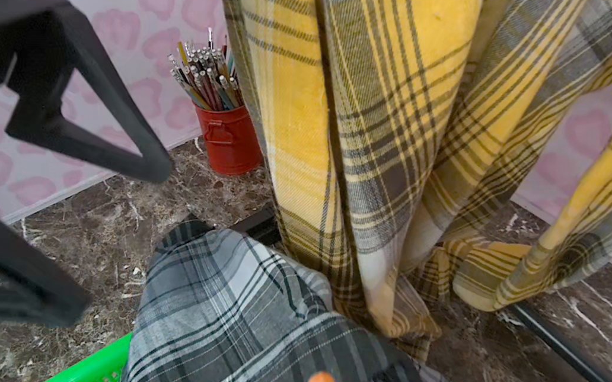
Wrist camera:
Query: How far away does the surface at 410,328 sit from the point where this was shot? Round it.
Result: 14 in
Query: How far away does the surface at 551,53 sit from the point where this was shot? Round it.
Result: 10 in
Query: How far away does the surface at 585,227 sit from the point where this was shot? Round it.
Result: 13 in
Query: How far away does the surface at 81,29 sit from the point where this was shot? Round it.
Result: 7 in
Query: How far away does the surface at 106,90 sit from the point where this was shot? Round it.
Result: 7 in
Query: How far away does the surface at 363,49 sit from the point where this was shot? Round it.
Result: 8 in
